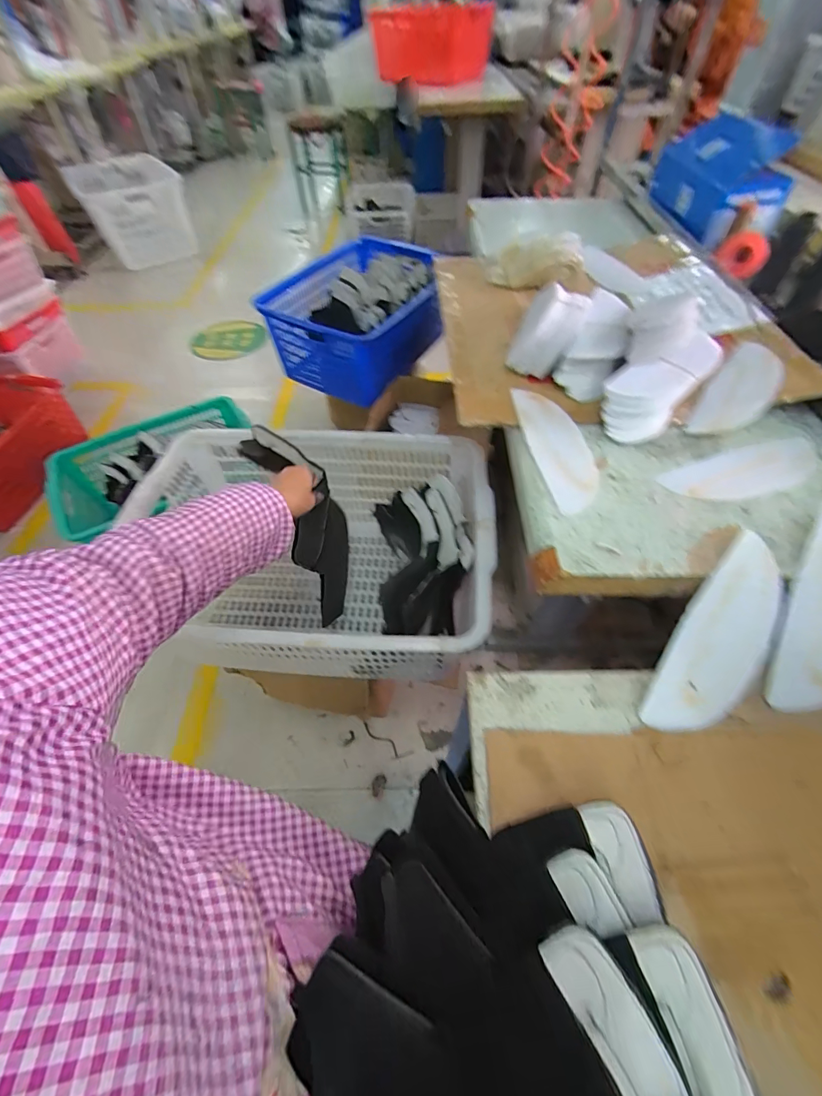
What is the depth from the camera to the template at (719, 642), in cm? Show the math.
Edges: (760, 537), (662, 731)
True size parallel to the image plane ≈ 20.7 cm
Size in the image = √((760 - 662)² + (731 - 537)²) = 217 px
Focal length ≈ 410 px
Distance from the camera = focal length · true size / size in the image = 410 · 20.7 / 217 = 39.1 cm
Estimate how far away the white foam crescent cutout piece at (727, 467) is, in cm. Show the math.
Edges: (663, 486), (815, 451)
True size parallel to the image plane ≈ 18.7 cm
Size in the image = √((815 - 663)² + (486 - 451)²) = 156 px
Distance from the camera = focal length · true size / size in the image = 410 · 18.7 / 156 = 49.1 cm
